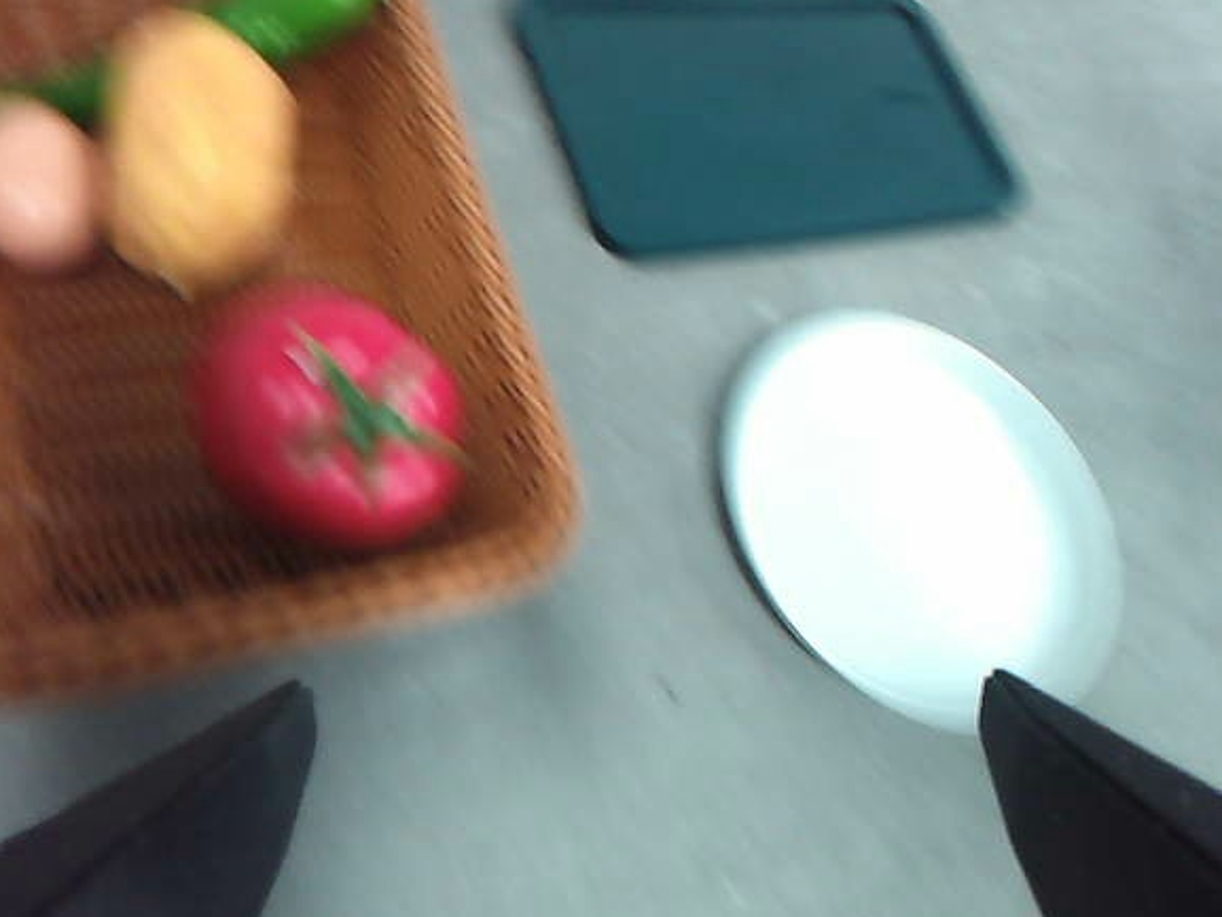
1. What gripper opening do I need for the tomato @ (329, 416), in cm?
7.8
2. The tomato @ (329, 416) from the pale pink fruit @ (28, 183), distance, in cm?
14.1
